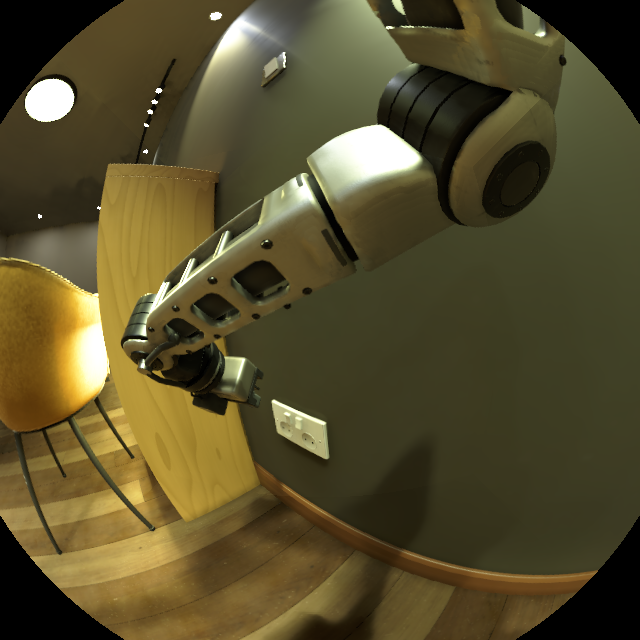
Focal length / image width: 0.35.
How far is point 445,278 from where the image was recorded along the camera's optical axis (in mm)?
203

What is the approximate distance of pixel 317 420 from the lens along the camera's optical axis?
1.190 feet

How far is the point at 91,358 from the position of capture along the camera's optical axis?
16.57 inches

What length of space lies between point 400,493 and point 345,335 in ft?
0.907

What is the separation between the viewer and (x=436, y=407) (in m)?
0.227

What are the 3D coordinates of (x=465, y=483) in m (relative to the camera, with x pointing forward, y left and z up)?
(0.200, -0.194, -0.218)

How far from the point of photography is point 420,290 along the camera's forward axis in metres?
0.224

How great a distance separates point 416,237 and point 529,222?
154 millimetres

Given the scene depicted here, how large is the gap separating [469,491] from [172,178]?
0.837 metres

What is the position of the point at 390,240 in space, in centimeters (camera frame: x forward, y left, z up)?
(10.6, -3.6, 4.0)

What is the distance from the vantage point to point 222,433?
1.745ft

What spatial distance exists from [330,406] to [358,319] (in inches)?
6.08

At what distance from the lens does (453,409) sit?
0.213 metres

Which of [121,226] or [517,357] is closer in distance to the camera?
[517,357]

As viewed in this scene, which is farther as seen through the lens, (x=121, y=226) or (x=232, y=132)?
(x=232, y=132)

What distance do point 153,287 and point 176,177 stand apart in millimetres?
283

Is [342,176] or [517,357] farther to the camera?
[517,357]

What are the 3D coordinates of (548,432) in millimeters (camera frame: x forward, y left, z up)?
(131, -247, -122)

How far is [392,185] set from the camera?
0.247 ft

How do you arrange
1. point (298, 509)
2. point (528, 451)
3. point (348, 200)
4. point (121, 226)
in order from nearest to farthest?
point (348, 200)
point (528, 451)
point (121, 226)
point (298, 509)

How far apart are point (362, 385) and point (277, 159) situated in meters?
0.407

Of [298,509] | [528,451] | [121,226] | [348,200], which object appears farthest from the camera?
[298,509]

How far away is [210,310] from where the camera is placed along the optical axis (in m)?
0.142
